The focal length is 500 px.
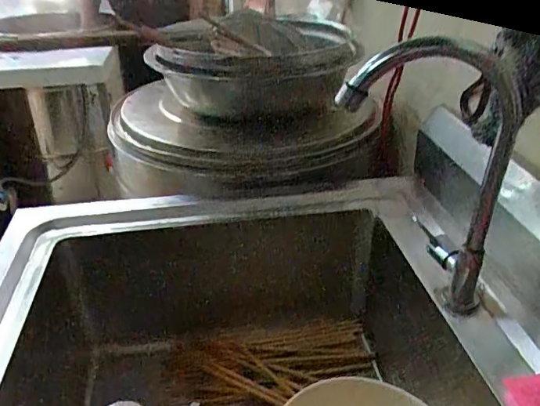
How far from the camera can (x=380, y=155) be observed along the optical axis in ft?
3.24

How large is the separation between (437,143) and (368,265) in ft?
0.70

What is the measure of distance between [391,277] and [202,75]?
447 mm

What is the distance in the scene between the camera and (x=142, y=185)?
3.164 ft

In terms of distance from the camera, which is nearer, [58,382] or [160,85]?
[58,382]

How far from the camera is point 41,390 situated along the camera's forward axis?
2.303 ft

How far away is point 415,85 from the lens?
0.89 meters

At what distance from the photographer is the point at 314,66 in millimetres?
852

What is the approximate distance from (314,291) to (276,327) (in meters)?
0.08

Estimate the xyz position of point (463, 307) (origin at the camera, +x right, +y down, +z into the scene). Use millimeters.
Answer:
(213, 115, 551)

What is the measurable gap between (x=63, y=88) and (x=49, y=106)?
0.622ft

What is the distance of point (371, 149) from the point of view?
97.0cm

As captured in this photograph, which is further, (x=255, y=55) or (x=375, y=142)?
(x=375, y=142)

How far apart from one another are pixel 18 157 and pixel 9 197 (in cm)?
15.1

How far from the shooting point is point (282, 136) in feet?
3.13

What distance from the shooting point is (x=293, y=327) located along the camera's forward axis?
0.80 meters

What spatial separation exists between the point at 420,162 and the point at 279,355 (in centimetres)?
37.2

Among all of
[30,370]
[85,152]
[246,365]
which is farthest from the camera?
[85,152]

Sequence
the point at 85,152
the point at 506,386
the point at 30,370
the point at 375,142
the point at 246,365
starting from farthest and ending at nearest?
1. the point at 85,152
2. the point at 375,142
3. the point at 246,365
4. the point at 30,370
5. the point at 506,386

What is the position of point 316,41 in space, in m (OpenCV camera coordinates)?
(0.095, -0.331, 1.029)

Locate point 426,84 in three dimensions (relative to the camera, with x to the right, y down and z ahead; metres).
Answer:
(0.281, -0.212, 0.898)

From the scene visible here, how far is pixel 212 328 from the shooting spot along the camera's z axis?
31.58 inches

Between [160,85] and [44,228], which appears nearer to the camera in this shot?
[44,228]
